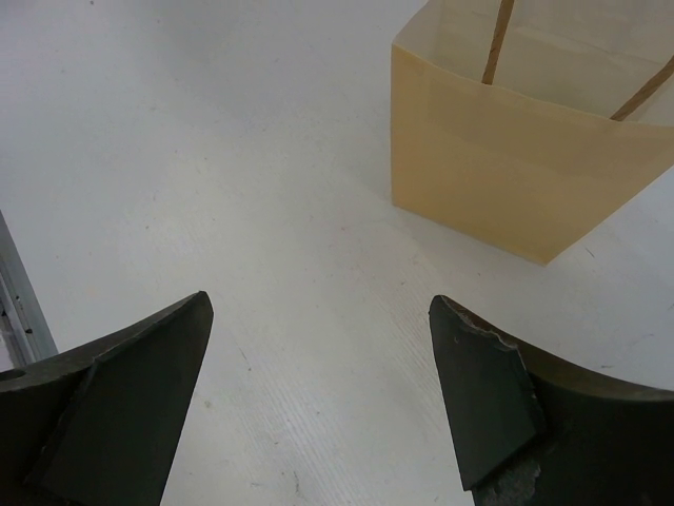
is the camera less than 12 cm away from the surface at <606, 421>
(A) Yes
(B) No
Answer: A
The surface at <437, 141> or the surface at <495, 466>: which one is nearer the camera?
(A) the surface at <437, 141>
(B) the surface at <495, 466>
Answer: B
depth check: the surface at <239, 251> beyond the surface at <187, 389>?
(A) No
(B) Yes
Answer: B
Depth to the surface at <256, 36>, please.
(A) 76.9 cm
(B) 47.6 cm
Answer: B
